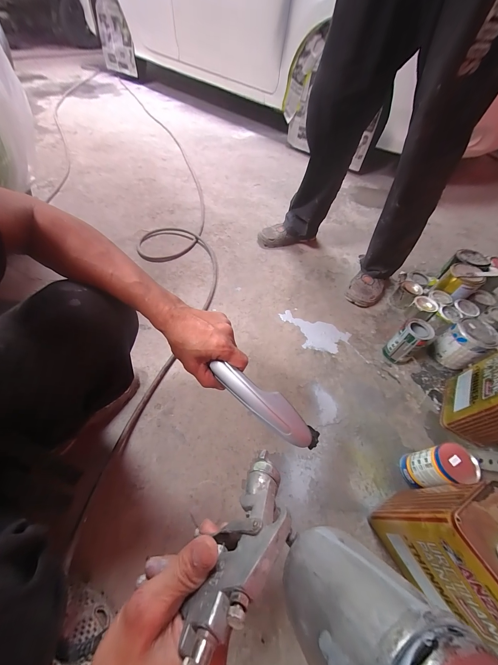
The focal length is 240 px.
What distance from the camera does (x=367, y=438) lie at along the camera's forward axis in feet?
1.98

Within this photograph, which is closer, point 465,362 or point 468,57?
point 468,57

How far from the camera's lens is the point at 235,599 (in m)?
0.15

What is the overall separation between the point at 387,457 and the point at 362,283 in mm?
550

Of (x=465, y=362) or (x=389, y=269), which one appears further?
(x=389, y=269)

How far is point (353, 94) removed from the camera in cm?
58.9

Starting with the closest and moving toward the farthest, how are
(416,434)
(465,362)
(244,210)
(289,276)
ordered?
(416,434) < (465,362) < (289,276) < (244,210)

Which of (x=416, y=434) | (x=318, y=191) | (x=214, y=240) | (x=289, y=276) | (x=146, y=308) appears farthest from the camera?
(x=214, y=240)

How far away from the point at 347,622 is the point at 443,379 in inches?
31.12

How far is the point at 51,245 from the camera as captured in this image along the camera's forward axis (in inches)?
11.57

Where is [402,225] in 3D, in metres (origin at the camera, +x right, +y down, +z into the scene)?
(0.469, -0.331, 0.747)

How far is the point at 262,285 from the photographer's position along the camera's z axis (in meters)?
0.91

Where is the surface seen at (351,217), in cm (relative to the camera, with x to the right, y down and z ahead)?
(52.4, -58.9, 124.5)

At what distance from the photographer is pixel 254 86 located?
71.90 inches

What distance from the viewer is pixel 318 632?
0.444 ft

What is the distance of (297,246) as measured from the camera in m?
1.06

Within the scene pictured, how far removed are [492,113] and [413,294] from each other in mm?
1144

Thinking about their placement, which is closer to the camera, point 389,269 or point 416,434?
point 416,434

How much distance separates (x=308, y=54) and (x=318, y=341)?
1.49 m

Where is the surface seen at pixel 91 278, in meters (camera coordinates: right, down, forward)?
(-0.200, -0.069, 0.306)

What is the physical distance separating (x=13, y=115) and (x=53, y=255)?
853 millimetres

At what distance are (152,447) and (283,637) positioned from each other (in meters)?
0.40

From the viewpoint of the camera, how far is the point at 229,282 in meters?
0.91
